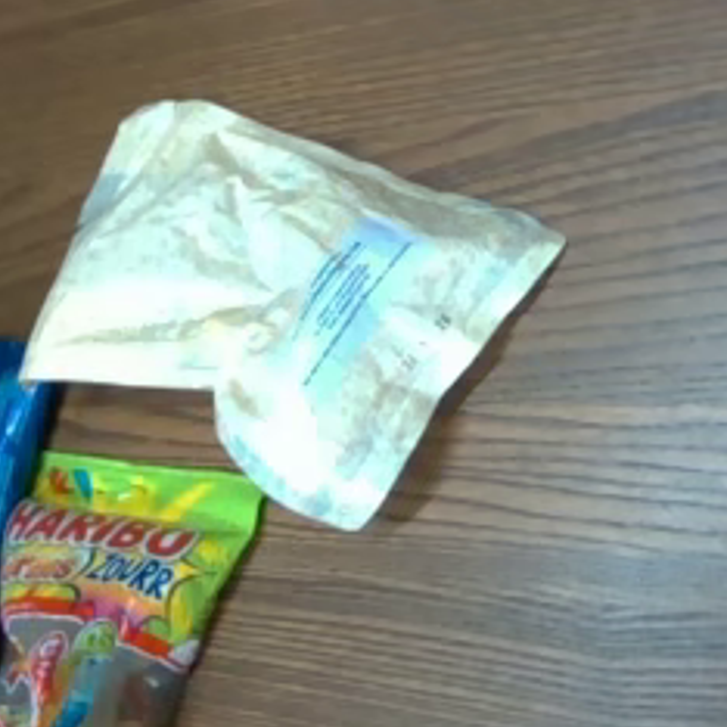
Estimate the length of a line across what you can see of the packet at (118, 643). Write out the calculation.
Actual size: about 8.9 cm
Edge pixels: (1, 585), (184, 677)
Size in pixels = sqrt((184 - 1)^2 + (677 - 585)^2) = 205 px
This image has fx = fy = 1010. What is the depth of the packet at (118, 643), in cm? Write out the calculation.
Distance from the camera = focal length * actual size / size in pixels = 1010 * 8.9 / 205 = 43.8 cm
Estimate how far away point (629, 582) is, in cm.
36.8
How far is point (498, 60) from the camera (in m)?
0.426
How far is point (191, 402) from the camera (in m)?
0.470
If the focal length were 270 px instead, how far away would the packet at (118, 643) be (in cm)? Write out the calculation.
Distance from the camera = focal length * actual size / size in pixels = 270 * 8.9 / 205 = 11.7 cm
